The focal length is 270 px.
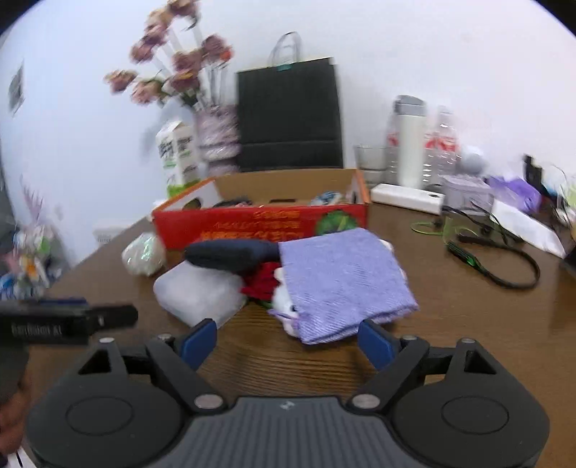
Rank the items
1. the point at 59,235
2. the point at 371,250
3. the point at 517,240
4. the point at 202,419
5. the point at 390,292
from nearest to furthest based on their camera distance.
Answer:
the point at 202,419 → the point at 390,292 → the point at 371,250 → the point at 517,240 → the point at 59,235

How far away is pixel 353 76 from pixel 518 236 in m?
0.534

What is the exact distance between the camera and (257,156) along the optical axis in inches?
24.72

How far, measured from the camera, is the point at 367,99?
0.578 m

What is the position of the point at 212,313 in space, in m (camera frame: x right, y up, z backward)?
(-0.074, -0.052, -0.247)

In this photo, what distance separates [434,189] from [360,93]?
1.005 feet

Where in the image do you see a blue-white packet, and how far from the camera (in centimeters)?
(326, 197), 50.0 centimeters

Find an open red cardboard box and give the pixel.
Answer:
(259, 223)

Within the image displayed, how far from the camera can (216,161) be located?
2.144 feet

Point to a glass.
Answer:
[371, 162]

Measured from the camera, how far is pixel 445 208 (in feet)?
1.451

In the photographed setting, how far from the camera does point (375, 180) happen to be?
579 millimetres

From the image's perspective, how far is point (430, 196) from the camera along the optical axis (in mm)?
462

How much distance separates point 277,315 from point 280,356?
0.115ft

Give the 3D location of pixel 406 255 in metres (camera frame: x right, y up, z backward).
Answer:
(0.158, 0.005, -0.337)

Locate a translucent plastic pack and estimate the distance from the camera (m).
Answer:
(198,292), 0.241 m

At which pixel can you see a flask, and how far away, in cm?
(409, 144), 48.5 cm

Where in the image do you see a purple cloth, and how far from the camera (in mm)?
[342,277], 209 mm

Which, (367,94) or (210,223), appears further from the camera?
(367,94)

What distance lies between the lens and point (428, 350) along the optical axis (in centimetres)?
8.2

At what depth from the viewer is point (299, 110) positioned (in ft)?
1.783

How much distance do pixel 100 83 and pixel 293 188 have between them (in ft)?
3.192

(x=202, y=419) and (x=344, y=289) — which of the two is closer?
(x=202, y=419)
